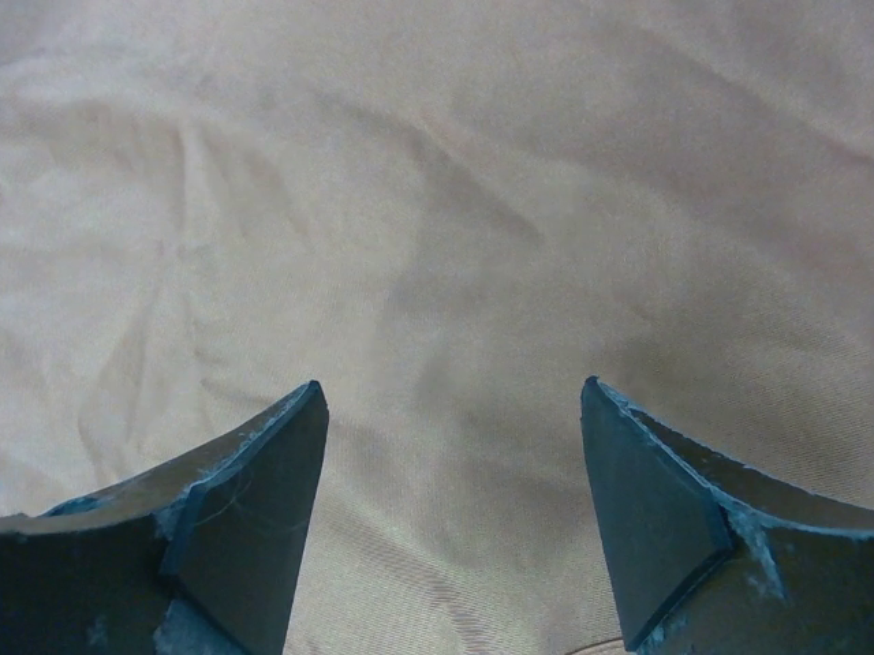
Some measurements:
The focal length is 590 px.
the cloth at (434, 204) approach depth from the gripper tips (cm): 6
